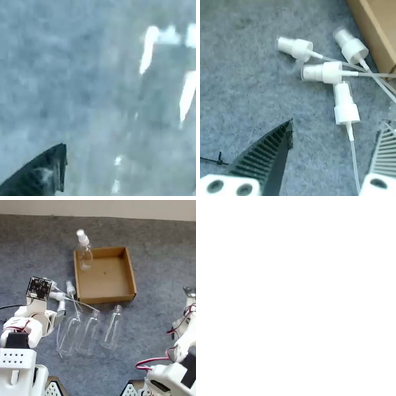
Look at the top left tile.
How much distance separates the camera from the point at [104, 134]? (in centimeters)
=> 13 cm
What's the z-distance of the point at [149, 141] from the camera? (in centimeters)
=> 13 cm
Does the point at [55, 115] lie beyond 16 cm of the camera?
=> no
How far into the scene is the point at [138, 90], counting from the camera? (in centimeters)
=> 12 cm
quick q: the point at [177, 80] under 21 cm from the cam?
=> yes
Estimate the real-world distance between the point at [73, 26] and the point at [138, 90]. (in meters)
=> 0.04 m
